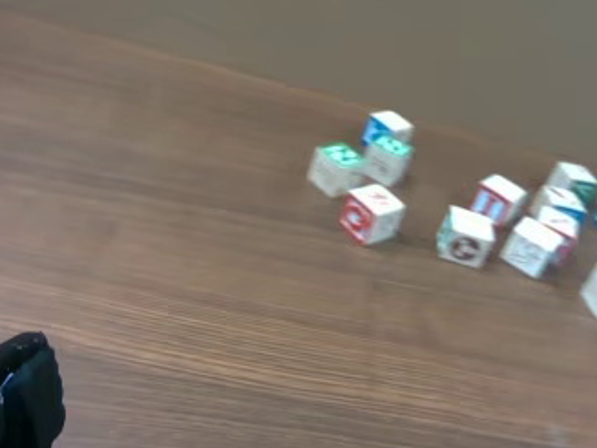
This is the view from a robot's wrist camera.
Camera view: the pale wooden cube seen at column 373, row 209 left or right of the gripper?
Looks like right.
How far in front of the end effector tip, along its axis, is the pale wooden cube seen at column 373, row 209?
28.2 cm or so.
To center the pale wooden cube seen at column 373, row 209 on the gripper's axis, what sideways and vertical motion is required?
You'd move 2.1 cm to the right and 14.3 cm down.
